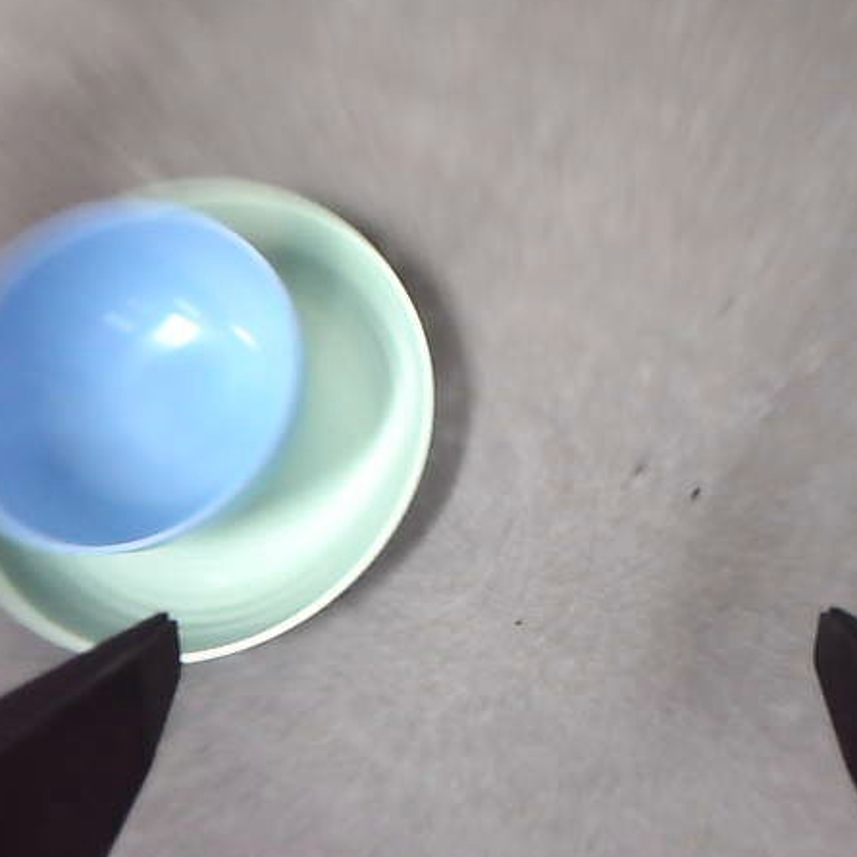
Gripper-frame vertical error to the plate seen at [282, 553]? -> Down by 100 mm.
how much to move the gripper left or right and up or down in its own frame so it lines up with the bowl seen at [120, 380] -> Left by 158 mm; down by 40 mm.
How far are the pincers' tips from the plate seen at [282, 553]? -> Approx. 243 mm.
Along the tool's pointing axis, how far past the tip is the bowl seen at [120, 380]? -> Approx. 243 mm.
